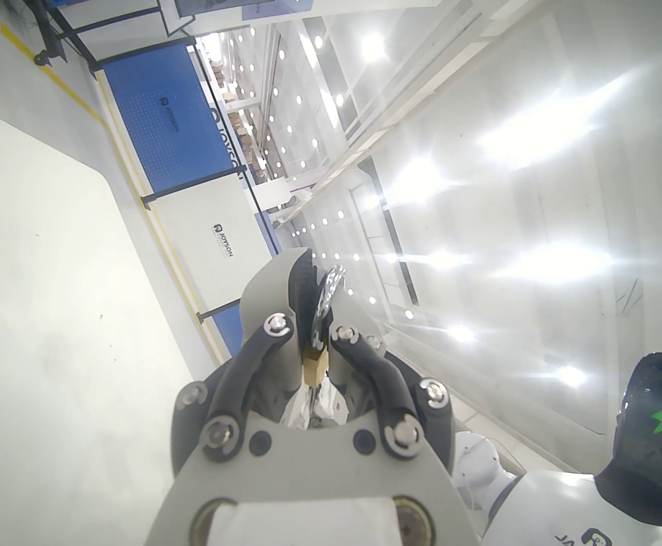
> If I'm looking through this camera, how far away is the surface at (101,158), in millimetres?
approximately 2083 mm
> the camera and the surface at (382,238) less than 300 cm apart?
no
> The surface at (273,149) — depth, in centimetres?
approximately 708.3 cm
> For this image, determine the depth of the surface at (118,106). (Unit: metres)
approximately 2.430 m
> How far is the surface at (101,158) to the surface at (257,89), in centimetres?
approximately 542.3 cm
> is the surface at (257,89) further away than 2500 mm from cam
yes
